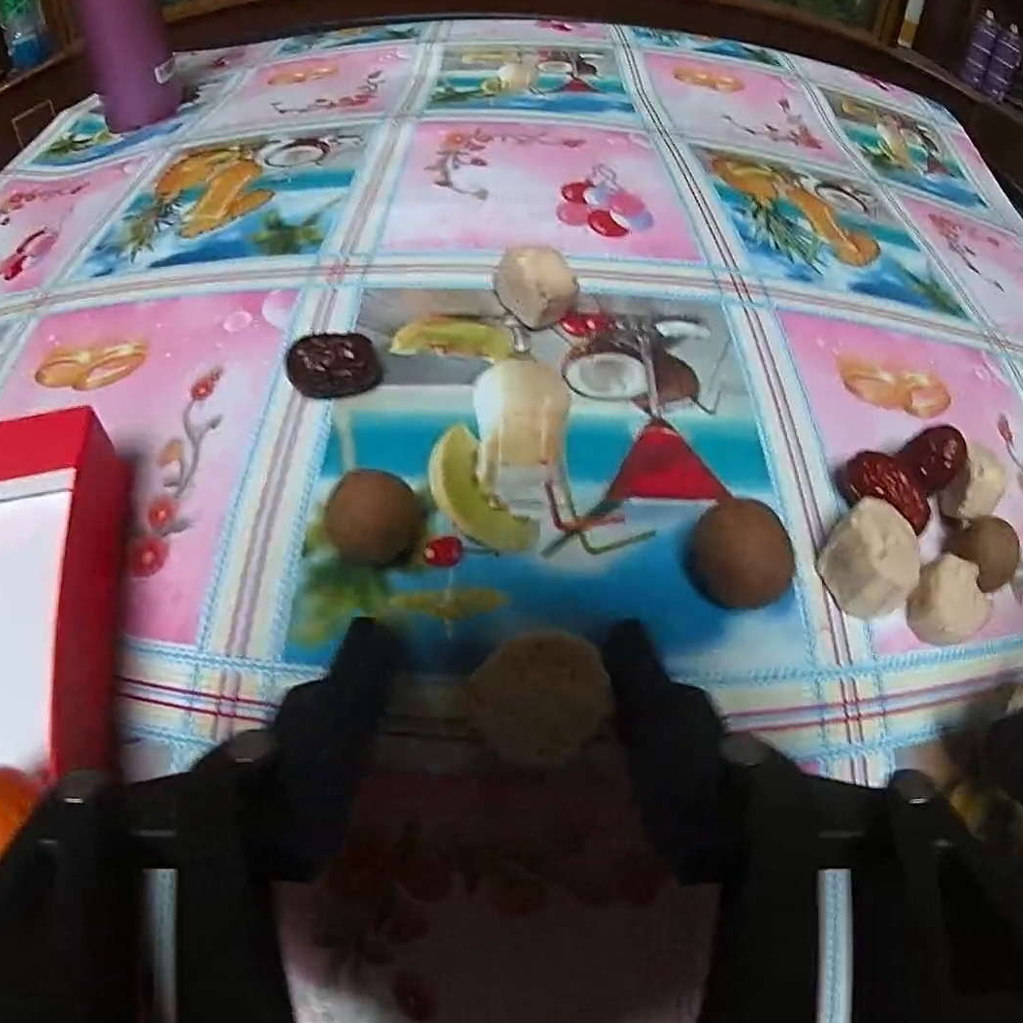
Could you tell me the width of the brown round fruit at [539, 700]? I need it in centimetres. around 2.5 centimetres
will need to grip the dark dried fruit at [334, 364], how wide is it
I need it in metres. around 0.019 metres
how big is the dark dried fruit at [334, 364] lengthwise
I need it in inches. around 1.1 inches
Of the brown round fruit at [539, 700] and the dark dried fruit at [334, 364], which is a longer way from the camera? the dark dried fruit
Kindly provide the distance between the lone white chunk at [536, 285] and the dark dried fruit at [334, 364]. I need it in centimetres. around 6.3 centimetres
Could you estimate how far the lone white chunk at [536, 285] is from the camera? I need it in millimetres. around 169 millimetres
